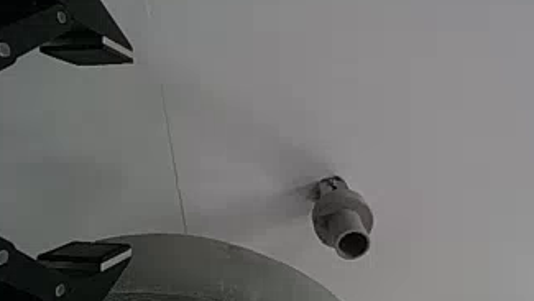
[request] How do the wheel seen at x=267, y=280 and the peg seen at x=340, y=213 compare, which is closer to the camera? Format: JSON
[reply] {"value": "wheel"}
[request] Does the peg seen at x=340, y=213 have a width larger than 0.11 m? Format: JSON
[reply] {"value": false}
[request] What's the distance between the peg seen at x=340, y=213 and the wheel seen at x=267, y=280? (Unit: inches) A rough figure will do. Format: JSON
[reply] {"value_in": 8}
